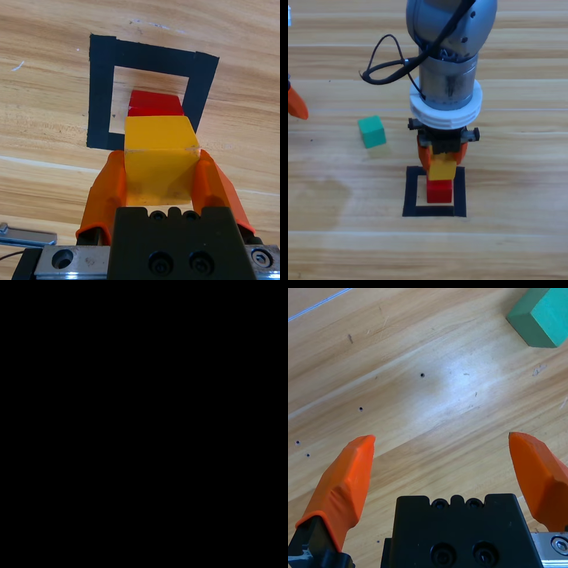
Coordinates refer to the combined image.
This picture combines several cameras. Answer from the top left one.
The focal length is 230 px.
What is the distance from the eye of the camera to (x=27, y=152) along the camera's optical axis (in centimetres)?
23.7

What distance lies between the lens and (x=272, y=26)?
0.168m

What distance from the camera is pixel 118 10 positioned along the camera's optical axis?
169 mm

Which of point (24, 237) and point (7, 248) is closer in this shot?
point (24, 237)

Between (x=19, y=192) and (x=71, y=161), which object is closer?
(x=71, y=161)

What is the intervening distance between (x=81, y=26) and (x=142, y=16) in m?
0.047

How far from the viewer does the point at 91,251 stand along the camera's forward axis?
7.7 centimetres

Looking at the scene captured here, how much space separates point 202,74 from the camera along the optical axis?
18.9cm

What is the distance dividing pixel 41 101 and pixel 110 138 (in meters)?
0.069

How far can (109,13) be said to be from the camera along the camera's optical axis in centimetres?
17.0

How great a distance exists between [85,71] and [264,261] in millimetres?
177

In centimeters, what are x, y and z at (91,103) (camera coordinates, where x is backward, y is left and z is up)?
(-20.6, 4.3, 3.3)

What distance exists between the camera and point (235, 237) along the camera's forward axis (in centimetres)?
6.9

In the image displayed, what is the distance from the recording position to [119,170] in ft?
0.399

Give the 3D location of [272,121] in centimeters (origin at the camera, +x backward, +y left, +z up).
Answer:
(-20.6, -12.3, 1.7)

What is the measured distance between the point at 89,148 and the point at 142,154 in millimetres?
120

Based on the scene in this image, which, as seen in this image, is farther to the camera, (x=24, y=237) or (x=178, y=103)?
(x=24, y=237)

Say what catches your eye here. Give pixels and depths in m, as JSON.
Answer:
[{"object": "yellow cube", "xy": [160, 156], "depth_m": 0.123}, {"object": "red cube", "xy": [156, 104], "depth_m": 0.174}, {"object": "black tape square", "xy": [101, 87], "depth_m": 0.199}]
